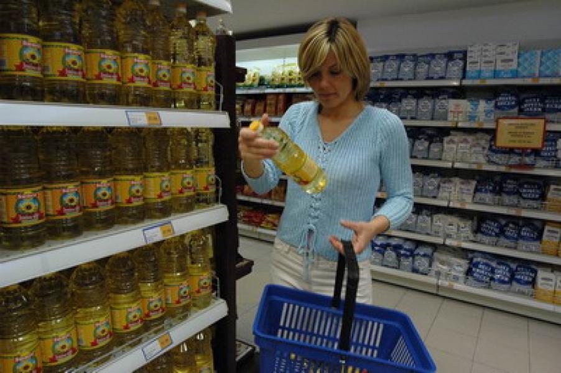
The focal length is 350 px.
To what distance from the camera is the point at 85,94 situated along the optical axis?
109 centimetres

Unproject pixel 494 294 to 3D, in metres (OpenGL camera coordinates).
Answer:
(1.89, -0.96, -3.12)

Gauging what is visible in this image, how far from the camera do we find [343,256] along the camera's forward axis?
3.12 ft

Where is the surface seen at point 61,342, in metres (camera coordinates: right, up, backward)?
(-0.62, -0.45, -1.01)

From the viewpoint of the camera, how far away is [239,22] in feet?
14.3

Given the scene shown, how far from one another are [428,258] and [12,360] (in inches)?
130

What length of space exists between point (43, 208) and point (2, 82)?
33 centimetres

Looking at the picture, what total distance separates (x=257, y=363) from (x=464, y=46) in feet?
10.9

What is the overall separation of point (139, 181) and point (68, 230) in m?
0.26

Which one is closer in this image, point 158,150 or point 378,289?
point 158,150

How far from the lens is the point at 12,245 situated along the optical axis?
0.90 m

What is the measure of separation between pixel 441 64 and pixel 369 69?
2521 millimetres

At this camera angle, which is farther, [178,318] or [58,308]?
[178,318]

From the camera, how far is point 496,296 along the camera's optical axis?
3.11 meters

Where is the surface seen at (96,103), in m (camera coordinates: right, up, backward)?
(-0.59, 0.26, -1.12)

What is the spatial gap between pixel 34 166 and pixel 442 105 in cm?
334

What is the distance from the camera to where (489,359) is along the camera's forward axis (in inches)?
97.1

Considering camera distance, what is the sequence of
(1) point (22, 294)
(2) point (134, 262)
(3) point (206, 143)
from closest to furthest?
(1) point (22, 294) → (2) point (134, 262) → (3) point (206, 143)

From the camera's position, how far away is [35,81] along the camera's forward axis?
3.01 feet

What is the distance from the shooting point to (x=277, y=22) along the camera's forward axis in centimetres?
428

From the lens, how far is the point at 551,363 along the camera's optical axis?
2.45 m

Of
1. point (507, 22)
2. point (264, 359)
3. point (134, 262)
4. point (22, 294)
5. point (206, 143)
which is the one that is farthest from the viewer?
point (507, 22)

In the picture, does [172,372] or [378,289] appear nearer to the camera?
[172,372]
